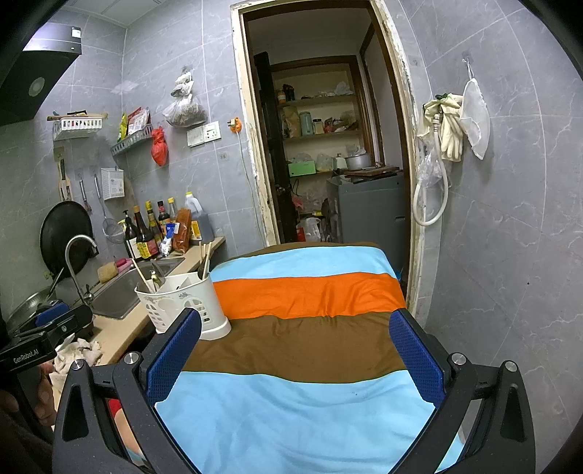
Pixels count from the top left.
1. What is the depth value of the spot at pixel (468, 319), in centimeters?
Close to 67.5 centimeters.
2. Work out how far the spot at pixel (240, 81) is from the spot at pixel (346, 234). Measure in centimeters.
Best guess: 105.1 centimeters.
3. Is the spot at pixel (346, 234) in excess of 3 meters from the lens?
no
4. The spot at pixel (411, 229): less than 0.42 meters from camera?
no
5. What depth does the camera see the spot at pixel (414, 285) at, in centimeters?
107.8 centimeters, roughly.
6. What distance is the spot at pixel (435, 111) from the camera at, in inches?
Estimated at 23.9 inches.
